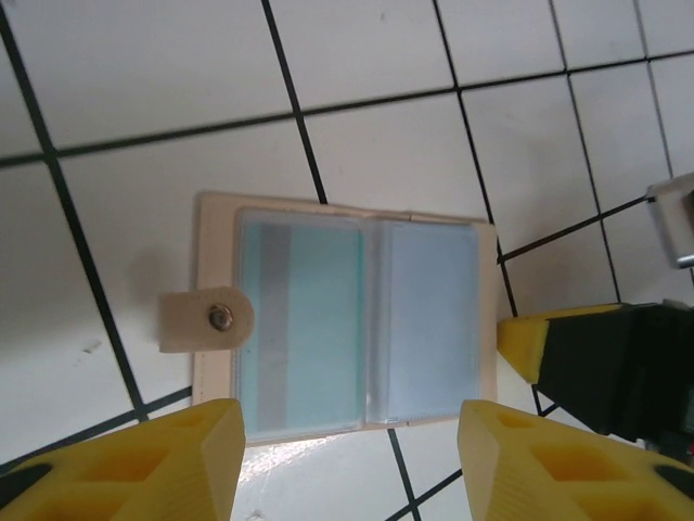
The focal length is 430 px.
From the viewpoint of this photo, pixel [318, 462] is 19.3 centimetres away.
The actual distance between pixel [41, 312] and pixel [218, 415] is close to 10.7 centimetres.
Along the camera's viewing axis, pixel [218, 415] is 8.2 centimetres out.
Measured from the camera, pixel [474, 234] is 23.4 centimetres away.
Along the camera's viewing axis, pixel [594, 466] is 6.9 centimetres out.
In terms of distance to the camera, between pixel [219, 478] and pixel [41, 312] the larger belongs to pixel [41, 312].
